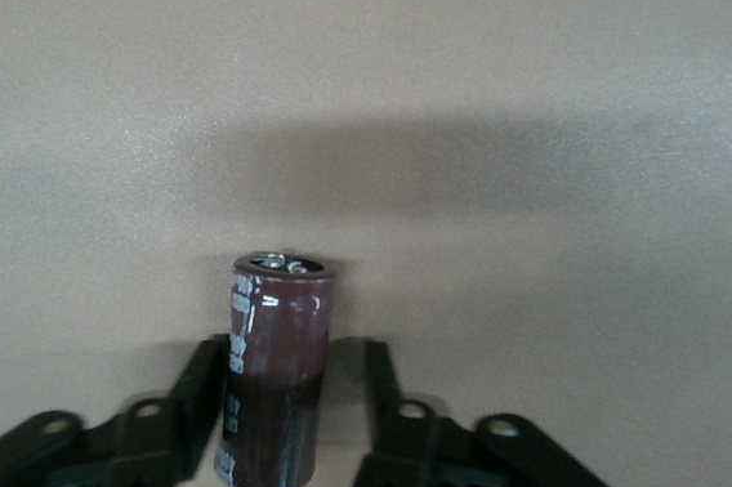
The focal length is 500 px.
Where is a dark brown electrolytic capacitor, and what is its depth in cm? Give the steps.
Location: (280, 320)
Endpoints: (229, 371), (322, 380)
Size in pixels = √((322 − 229)² + (380 − 371)²) = 93 px
Actual size ≈ 2.6 cm
Distance = focal length × actual size ÷ size in pixels = 500 × 2.6 ÷ 93 = 14.0 cm
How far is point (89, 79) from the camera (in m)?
0.16
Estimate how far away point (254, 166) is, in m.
0.16
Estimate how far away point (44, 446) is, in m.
0.10
